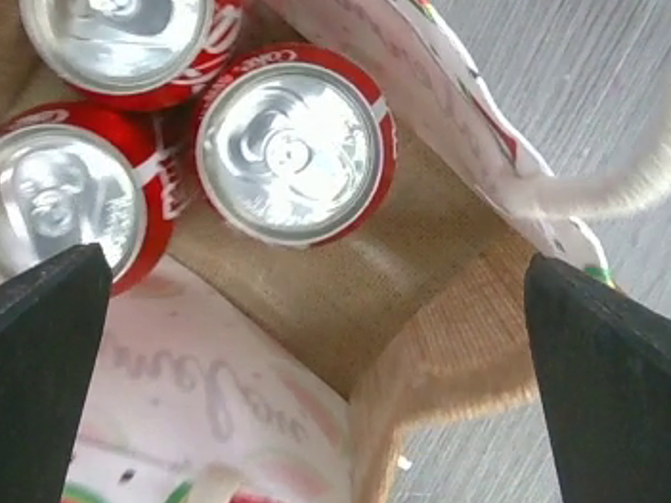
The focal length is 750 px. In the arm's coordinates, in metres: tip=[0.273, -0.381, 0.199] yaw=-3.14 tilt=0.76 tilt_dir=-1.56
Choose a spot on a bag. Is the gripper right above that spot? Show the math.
Bag: at (360, 314)
Spot straight below the gripper: (318, 206)
Offset right in the picture ≈ 0.019 m
Offset up in the picture ≈ -0.069 m
Picture right, in the arm's axes = (cos(yaw), sin(yaw)) = (cos(-3.14), sin(-3.14)) = (-1.000, -0.002)
Picture up, in the arm's axes = (-sin(yaw), cos(yaw)) = (0.002, -1.000)
Move = offset right * picture right + offset up * picture up = 0.019 * (-1.000, -0.002) + (-0.069) * (0.002, -1.000) = (-0.019, 0.069) m
New position = tip + move = (0.273, -0.381) + (-0.019, 0.069) = (0.254, -0.312) m
Length of the move = sqrt((-0.019)^2 + 0.069^2) = 0.072 m
Lined up (within 0.02 m)? 0.072 >= 0.02, so no
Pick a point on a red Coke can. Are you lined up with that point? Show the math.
Red Coke can: at (71, 174)
Spot straight below the gripper: (318, 206)
Offset right in the picture ≈ -0.073 m
Offset up in the picture ≈ 0.009 m
Picture right, in the arm's axes = (cos(yaw), sin(yaw)) = (cos(-3.14), sin(-3.14)) = (-1.000, -0.002)
Picture up, in the arm's axes = (-sin(yaw), cos(yaw)) = (0.002, -1.000)
Move = offset right * picture right + offset up * picture up = -0.073 * (-1.000, -0.002) + 0.009 * (0.002, -1.000) = (0.073, -0.009) m
New position = tip + move = (0.273, -0.381) + (0.073, -0.009) = (0.346, -0.390) m
Length of the move = sqrt(0.073^2 + (-0.009)^2) = 0.074 m
Lined up (within 0.02 m)? 0.074 >= 0.02, so no
